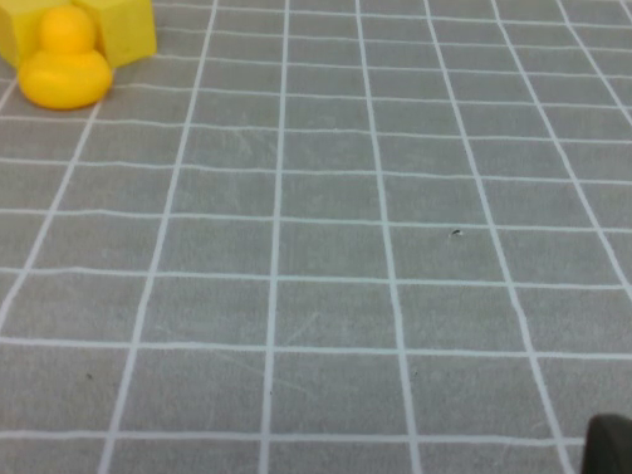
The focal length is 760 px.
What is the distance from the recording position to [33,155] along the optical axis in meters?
0.366

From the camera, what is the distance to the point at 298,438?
247 mm

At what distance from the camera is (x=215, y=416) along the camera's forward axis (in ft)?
0.826

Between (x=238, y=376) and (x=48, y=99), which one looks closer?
(x=238, y=376)

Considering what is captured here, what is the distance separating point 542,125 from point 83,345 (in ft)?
0.893

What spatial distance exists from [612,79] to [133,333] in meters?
0.338

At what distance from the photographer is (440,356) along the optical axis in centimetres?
27.9

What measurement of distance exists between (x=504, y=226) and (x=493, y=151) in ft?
0.213

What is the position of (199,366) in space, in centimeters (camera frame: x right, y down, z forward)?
(-4.1, 4.6, 26.9)

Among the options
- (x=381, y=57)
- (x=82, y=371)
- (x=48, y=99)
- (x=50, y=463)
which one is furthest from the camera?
(x=381, y=57)

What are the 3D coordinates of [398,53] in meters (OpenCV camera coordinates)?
(0.052, -0.114, 0.480)

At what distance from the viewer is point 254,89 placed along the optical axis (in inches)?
16.93

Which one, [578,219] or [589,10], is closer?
[578,219]

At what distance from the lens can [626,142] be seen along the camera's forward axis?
1.348ft

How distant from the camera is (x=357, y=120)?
41.1 cm

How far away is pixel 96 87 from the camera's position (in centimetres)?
40.0

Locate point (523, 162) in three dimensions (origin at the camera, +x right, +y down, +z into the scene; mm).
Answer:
(106, -38, 388)

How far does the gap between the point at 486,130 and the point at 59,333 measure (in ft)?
0.808

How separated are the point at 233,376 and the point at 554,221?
6.76 inches

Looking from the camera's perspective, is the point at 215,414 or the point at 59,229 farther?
the point at 59,229

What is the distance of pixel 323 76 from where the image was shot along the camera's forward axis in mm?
449

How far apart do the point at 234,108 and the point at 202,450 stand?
21.9cm

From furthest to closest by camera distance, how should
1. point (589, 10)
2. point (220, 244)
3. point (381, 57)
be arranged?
point (589, 10)
point (381, 57)
point (220, 244)
